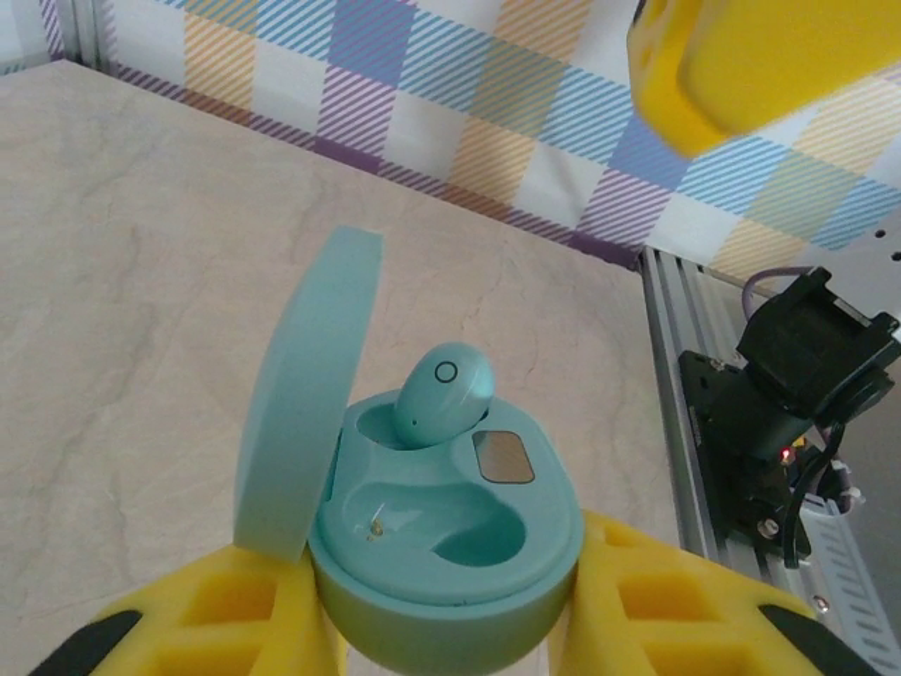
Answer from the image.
1. If the camera had to dodge the lid, which way should it dodge, right or left?
right
2. Which way do you tap the lid, left or right in this view, to open the gap between it and the seated earbud at 445,397?
left
3. If someone wrongly assumed the seated earbud at 445,397 and the lid were equally far from the camera, would they overestimate or underestimate how big the lid is compared with the seated earbud at 445,397?
overestimate
4. Consider two claims. First: the lid is farther from the lens than the seated earbud at 445,397. Second: the seated earbud at 445,397 is farther from the lens than the lid. Which one is correct, the second claim or the first claim?
the second claim
